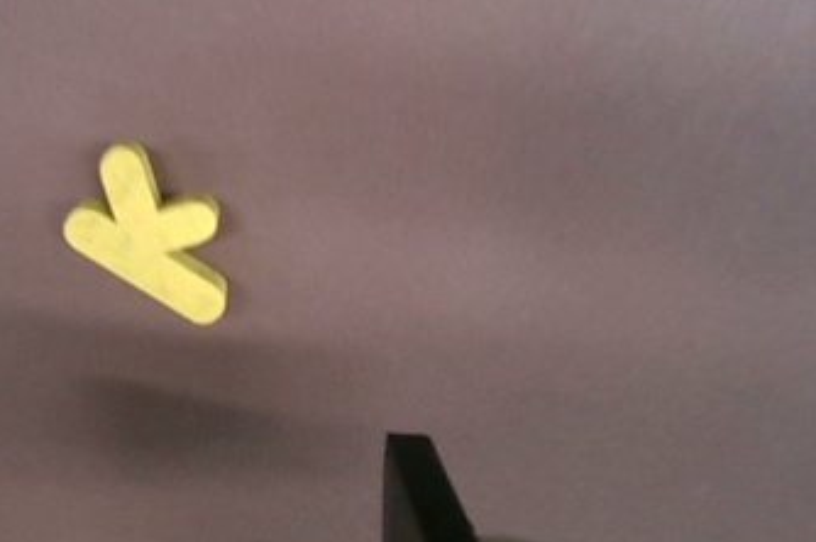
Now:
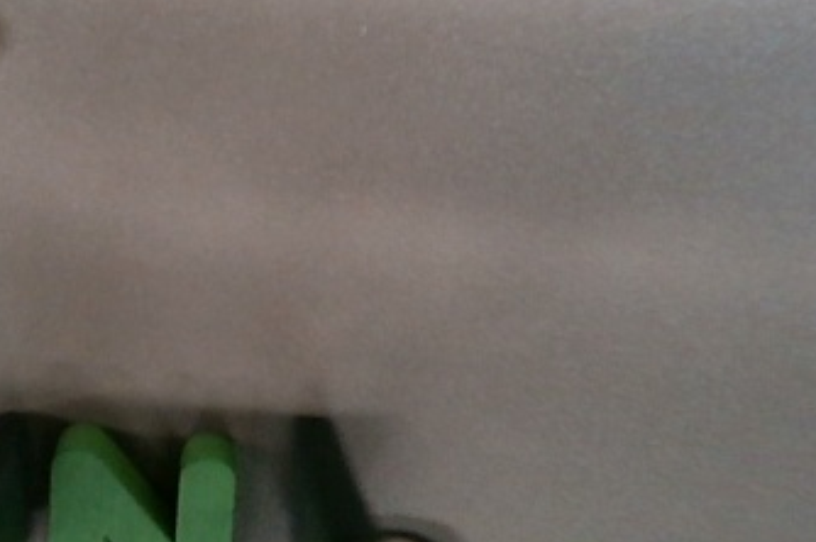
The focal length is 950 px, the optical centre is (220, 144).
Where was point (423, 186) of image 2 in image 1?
[553, 429]
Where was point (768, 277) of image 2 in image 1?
out of view
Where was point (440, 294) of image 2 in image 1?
[561, 509]
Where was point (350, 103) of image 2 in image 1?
[502, 365]
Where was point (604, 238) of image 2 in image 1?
[690, 475]
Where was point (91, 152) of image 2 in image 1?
[303, 389]
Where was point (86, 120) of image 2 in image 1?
[301, 365]
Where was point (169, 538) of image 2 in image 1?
out of view
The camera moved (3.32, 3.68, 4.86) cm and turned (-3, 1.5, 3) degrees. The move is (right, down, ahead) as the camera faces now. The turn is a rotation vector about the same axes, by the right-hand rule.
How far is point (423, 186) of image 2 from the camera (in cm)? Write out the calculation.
In image 1: (553, 429)
Lens distortion: small
With the camera's turn undone = (553, 429) rotated by (3, -1.5, -3) degrees = (534, 357)
Shift in y = 357 - 186 = 171 px
Pixels from centre = 357 - 144 = 213 px
Depth = (focal length * move down - pixels from centre * move ahead) / shift = (950 * 3.68 - 213 * 4.86) / 171 = (3496 - 1035.18) / 171 = 2460.82 / 171 = 14.4 cm
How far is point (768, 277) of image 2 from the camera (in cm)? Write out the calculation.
In image 1: out of view, so can't triangulate
Depth by eye: about 14.4 cm
